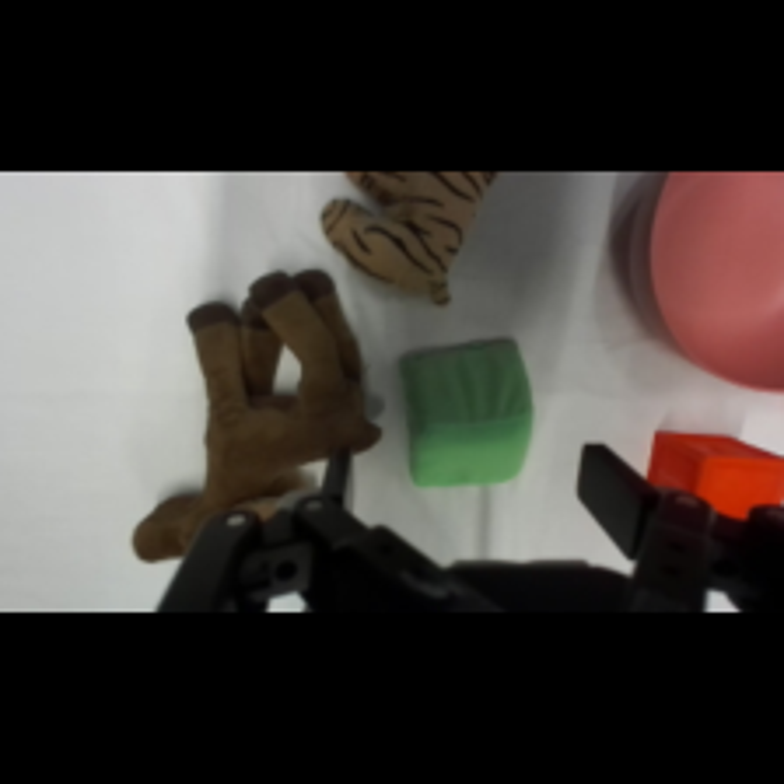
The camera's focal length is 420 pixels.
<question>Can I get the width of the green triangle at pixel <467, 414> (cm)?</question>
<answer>8.2 centimetres</answer>
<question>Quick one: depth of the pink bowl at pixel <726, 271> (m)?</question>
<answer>0.286 metres</answer>
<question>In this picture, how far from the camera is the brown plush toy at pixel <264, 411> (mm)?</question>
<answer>269 millimetres</answer>
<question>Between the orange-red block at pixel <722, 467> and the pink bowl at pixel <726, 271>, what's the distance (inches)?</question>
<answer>5.2 inches</answer>
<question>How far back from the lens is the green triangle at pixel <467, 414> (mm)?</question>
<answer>281 millimetres</answer>
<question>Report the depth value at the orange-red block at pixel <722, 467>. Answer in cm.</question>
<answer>27.2 centimetres</answer>
